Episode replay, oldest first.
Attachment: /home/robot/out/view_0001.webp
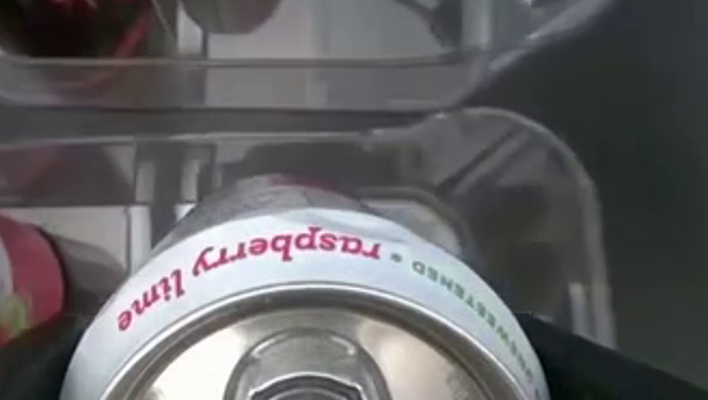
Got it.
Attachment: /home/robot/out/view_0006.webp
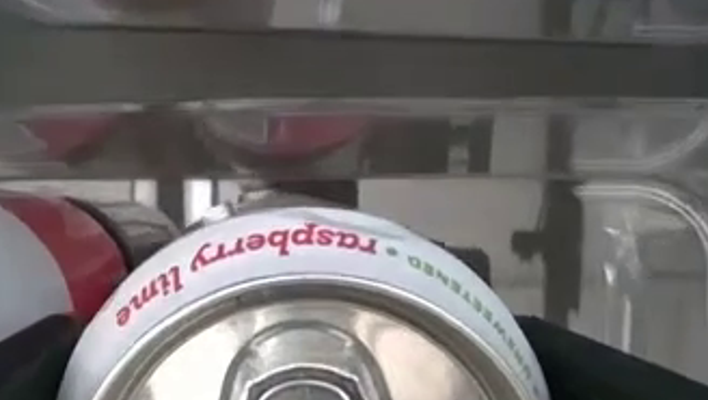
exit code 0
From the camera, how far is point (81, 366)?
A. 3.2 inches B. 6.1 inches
A. 3.2 inches

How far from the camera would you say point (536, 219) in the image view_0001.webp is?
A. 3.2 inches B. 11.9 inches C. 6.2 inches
B. 11.9 inches

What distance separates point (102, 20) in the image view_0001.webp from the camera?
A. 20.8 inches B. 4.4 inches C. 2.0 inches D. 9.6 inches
D. 9.6 inches

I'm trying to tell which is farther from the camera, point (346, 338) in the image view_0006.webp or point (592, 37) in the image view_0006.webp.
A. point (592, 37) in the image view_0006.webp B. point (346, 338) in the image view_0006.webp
A. point (592, 37) in the image view_0006.webp

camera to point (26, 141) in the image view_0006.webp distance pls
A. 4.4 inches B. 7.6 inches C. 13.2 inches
B. 7.6 inches

